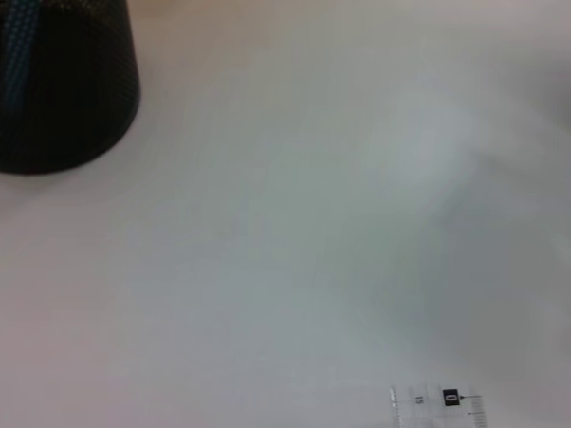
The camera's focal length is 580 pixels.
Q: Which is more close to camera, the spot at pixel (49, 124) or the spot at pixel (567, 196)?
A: the spot at pixel (49, 124)
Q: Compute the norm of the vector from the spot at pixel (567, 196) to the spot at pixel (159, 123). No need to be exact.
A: around 18 centimeters
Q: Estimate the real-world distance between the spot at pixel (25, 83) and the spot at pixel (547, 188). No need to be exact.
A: around 21 centimeters
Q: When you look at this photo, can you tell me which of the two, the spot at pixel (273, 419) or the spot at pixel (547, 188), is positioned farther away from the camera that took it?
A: the spot at pixel (547, 188)
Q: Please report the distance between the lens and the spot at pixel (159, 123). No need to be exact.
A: around 24 centimeters
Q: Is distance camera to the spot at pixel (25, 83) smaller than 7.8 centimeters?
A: no
